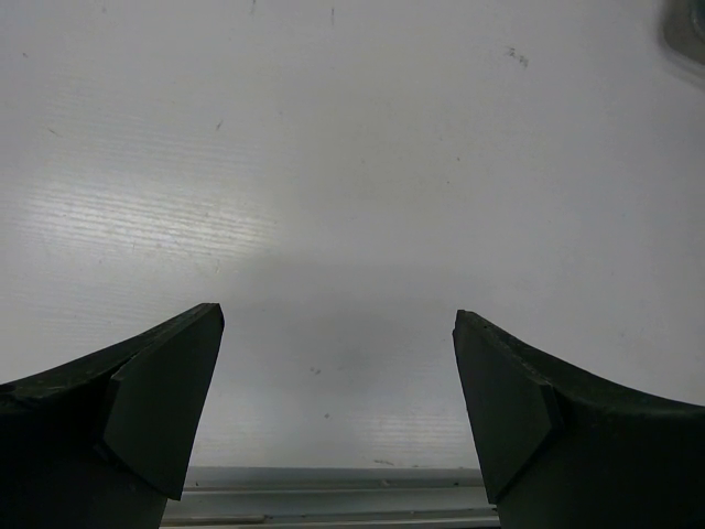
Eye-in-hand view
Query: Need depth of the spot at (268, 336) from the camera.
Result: 0.350 metres
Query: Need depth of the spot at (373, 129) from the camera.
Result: 0.367 metres
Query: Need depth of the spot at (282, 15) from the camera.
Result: 0.348 metres
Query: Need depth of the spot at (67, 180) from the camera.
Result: 0.315 metres
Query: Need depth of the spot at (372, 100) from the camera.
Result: 0.366 metres
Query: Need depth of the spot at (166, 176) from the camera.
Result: 0.330 metres
